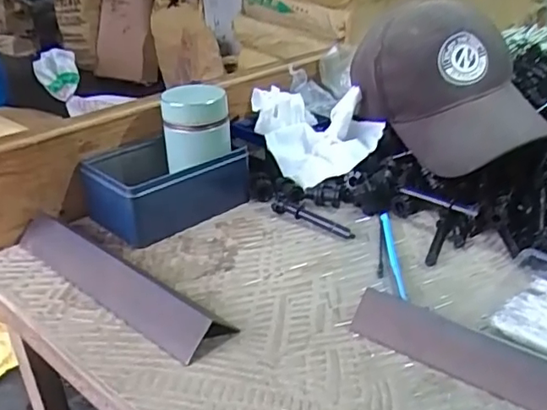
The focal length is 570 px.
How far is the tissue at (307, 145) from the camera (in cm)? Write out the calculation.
Endpoints: (254, 129), (384, 129)
True size ≈ 15.1 cm
Size in pixels = 384 - 254 = 130 px
Depth = focal length · true size / size in pixels = 570 · 15.1 / 130 = 66.2 cm
